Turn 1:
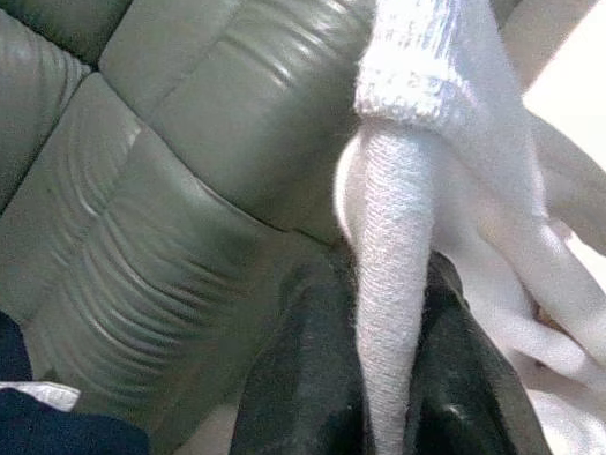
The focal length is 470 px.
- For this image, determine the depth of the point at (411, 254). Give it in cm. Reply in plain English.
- Maybe 6.0 centimetres.
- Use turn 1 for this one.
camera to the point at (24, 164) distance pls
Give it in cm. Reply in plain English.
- Its depth is about 85.9 centimetres.
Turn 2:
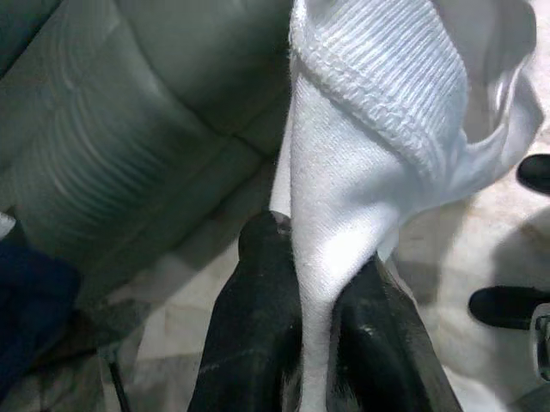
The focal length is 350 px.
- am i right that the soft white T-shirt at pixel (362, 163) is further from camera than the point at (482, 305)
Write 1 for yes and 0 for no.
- 0
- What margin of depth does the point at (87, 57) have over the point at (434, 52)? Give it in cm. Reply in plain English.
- About 53.5 centimetres.
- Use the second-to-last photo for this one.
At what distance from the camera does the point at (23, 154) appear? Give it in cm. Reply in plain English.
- It's roughly 85.5 centimetres from the lens.
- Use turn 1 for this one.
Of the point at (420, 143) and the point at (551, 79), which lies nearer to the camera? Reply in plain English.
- The point at (420, 143) is closer.
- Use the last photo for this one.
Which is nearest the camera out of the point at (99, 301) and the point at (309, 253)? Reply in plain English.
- The nearer one is the point at (309, 253).
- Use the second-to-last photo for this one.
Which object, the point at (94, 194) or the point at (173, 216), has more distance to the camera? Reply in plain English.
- The point at (94, 194) sits farther back.
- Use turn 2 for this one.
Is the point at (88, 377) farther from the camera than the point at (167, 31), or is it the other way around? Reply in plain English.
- The point at (88, 377) sits farther back.
